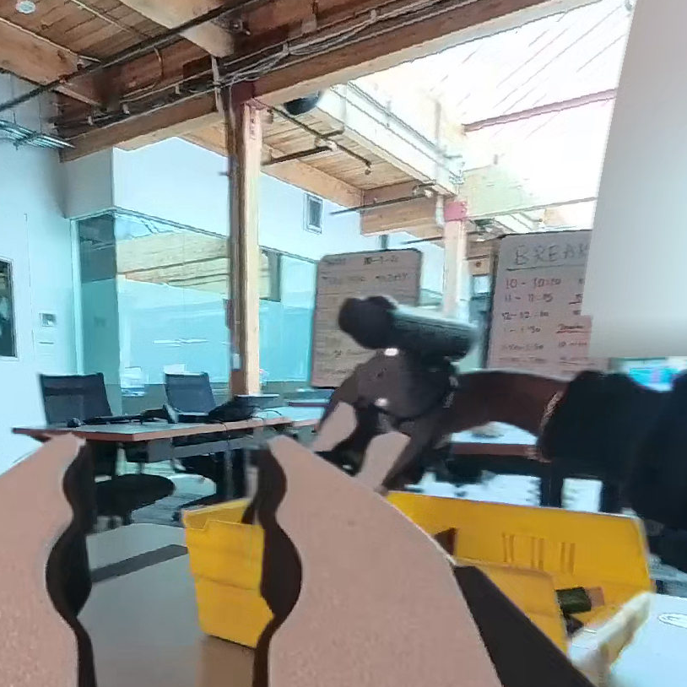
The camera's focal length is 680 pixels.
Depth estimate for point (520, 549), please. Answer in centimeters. 61.0 centimeters
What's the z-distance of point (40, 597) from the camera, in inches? 3.0 inches
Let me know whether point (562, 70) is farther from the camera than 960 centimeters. Nope
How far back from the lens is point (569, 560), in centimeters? 58.9 centimeters
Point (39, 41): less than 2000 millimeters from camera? Nope
